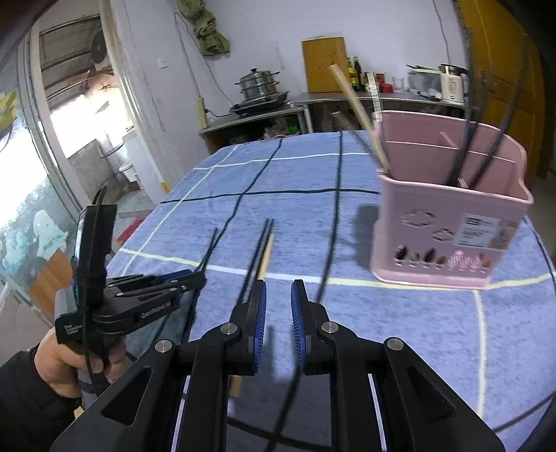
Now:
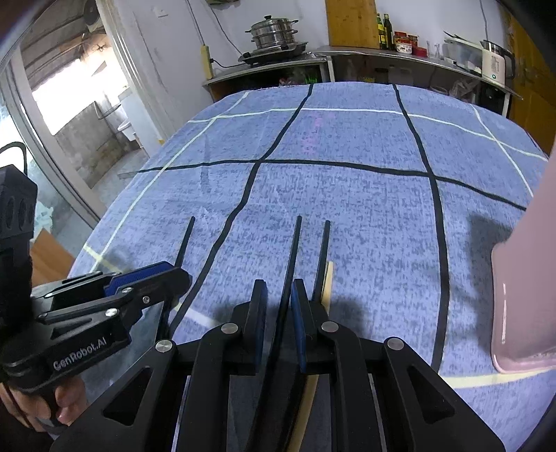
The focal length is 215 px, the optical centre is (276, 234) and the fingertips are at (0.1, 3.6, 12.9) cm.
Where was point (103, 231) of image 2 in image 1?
[133, 245]
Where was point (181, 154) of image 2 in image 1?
[192, 191]
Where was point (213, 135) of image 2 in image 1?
[213, 179]
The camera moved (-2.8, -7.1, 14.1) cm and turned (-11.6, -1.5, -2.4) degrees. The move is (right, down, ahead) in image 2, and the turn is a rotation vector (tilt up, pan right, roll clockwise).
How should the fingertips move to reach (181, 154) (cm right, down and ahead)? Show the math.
Same point in image 1: (192, 191)
Lens distortion: too large to triangulate
Depth ≈ 28.5 cm
Right of the camera ≈ -14.2 cm
Down from the camera ≈ -12.0 cm
From the fingertips = (right, down, depth) - fingertips = (-14.2, -12.0, 28.5) - (0.1, 3.6, 12.9) = (-14.3, -15.6, 15.6) cm
Between the fingers? no
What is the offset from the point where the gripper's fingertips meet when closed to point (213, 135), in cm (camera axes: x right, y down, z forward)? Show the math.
Same point in image 1: (213, 179)
Lens distortion: too large to triangulate
Depth ≈ 29.5 cm
Right of the camera ≈ -9.7 cm
Down from the camera ≈ -15.2 cm
From the fingertips = (right, down, depth) - fingertips = (-9.7, -15.2, 29.5) - (0.1, 3.6, 12.9) = (-9.8, -18.8, 16.6) cm
Between the fingers? no
